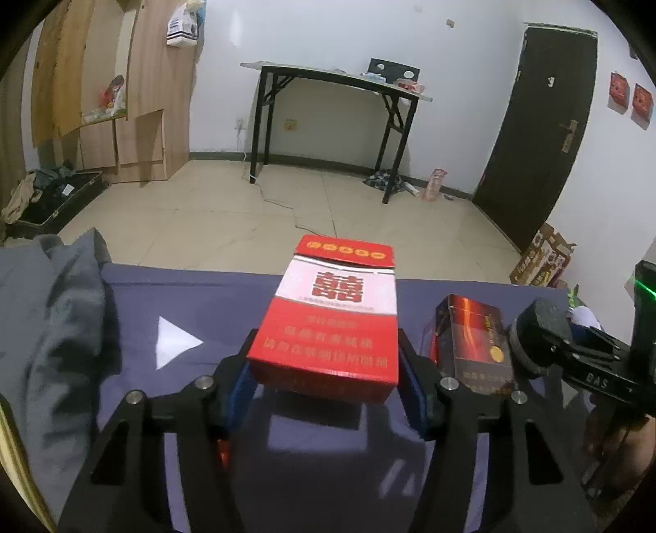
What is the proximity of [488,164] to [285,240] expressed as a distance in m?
1.863

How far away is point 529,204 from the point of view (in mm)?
1291

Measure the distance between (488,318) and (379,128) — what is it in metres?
1.775

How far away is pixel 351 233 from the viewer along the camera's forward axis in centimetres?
117.1

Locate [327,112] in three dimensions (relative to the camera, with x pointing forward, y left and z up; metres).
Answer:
(1.463, -0.040, 1.081)

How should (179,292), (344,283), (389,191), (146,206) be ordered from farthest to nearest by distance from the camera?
(389,191), (146,206), (179,292), (344,283)

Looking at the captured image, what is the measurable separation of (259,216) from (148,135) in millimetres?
898

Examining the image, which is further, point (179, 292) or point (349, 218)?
point (349, 218)

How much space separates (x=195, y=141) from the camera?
1485 millimetres

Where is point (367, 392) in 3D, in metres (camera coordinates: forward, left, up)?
(0.087, -0.017, -0.046)

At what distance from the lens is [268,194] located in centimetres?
131.2

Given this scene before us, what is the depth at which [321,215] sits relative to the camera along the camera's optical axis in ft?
4.097

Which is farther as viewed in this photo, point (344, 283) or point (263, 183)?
point (263, 183)

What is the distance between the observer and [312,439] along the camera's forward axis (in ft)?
0.442

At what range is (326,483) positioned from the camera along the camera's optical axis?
11.3 centimetres

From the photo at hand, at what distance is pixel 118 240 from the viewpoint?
0.836 metres

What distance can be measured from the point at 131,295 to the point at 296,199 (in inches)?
47.89

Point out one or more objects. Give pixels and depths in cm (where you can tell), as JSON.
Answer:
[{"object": "dark red box", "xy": [475, 340], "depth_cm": 13.6}, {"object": "grey cloth", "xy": [49, 328]}, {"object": "red-and-white carton", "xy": [336, 311], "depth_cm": 10.6}, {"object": "purple tabletop", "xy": [204, 295], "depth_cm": 19.6}]
